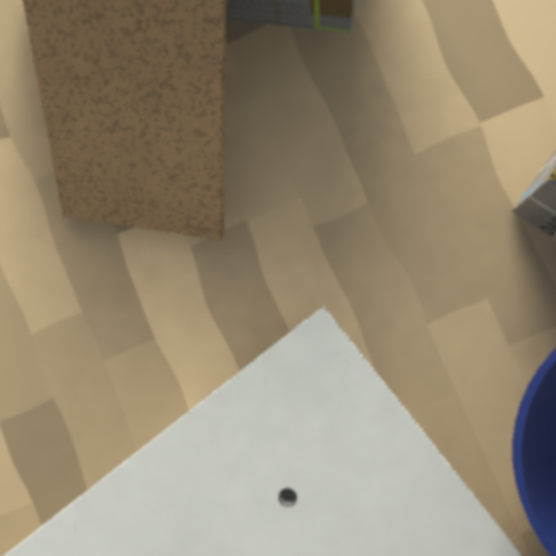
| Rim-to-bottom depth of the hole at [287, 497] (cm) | 1.0 |
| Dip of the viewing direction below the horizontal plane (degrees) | 81 |
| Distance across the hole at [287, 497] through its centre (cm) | 0.7 |
